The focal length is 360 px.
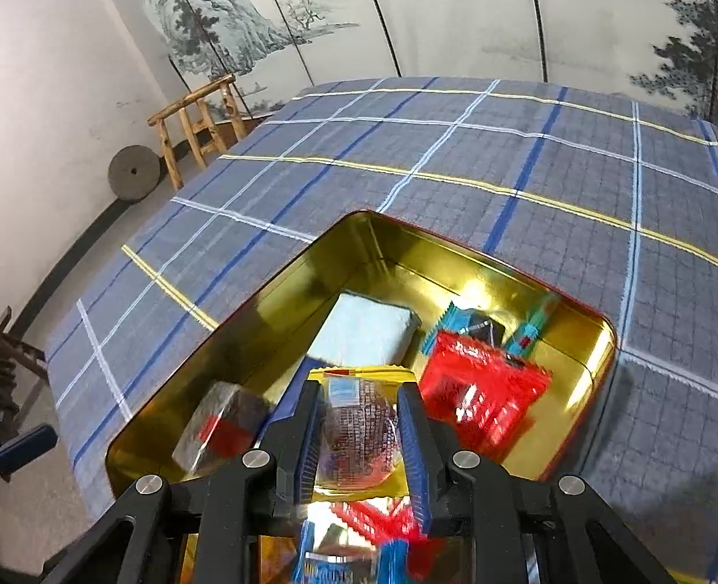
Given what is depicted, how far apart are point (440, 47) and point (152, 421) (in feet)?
3.810

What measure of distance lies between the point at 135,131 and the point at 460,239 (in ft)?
10.336

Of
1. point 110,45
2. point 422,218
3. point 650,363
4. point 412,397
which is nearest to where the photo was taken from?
point 412,397

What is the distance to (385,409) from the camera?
0.105 metres

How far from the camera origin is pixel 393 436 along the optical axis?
10.3cm

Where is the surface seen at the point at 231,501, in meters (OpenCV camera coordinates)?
(-0.026, 0.043, 0.061)

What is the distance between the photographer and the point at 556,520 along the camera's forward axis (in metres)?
0.055

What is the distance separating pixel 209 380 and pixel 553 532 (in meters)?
0.202

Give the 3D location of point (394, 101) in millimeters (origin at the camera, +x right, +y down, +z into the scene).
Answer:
(52, -280, 468)

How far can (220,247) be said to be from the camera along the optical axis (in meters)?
0.349

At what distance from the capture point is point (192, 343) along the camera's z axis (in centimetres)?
27.2

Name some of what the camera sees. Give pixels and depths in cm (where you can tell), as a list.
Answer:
- tin (279, 317): 22.4 cm
- clear-wrapped snack (356, 428)

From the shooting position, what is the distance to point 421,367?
0.641 ft

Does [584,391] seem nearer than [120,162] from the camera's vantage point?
Yes

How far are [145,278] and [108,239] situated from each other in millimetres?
2656

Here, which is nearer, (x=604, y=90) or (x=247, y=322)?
(x=247, y=322)

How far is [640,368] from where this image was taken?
15.1 cm

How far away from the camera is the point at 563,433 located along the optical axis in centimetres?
14.8
